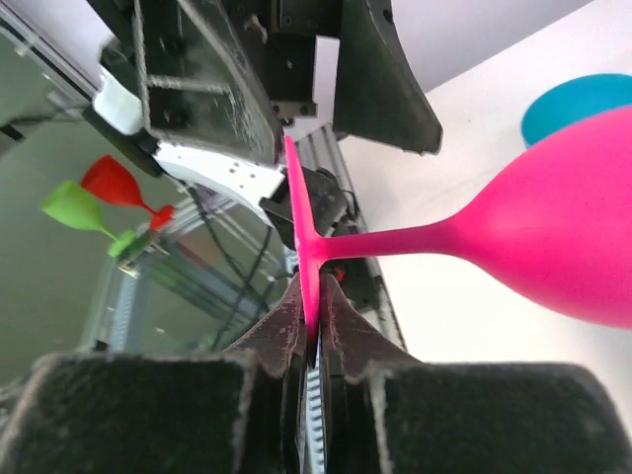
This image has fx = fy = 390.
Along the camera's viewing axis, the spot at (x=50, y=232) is 84.6 cm out.
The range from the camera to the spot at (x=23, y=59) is 55.9 cm.
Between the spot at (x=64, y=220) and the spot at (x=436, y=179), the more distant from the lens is the spot at (x=64, y=220).
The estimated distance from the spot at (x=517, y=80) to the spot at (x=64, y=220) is 86.0 cm.
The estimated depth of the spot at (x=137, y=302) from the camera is 72.7 cm.
